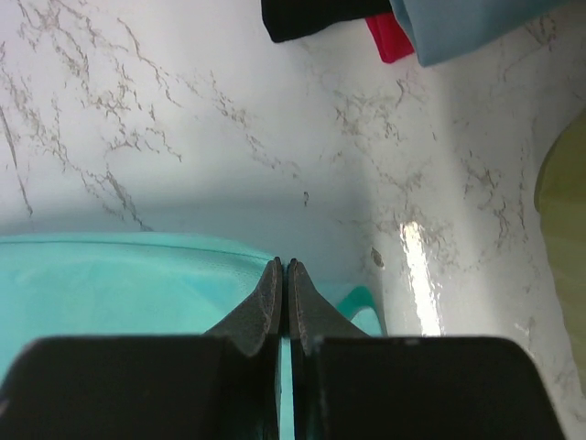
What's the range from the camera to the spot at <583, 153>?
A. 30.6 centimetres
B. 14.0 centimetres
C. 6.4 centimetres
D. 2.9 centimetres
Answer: B.
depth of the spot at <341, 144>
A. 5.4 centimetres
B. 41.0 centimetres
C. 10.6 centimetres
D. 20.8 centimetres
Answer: D.
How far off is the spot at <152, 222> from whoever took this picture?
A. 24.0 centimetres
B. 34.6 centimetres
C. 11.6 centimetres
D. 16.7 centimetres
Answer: A.
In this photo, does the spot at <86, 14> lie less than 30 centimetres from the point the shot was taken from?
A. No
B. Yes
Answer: B.
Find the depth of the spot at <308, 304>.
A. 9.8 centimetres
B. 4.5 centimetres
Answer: A.
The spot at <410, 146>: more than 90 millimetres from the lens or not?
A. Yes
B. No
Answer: A.
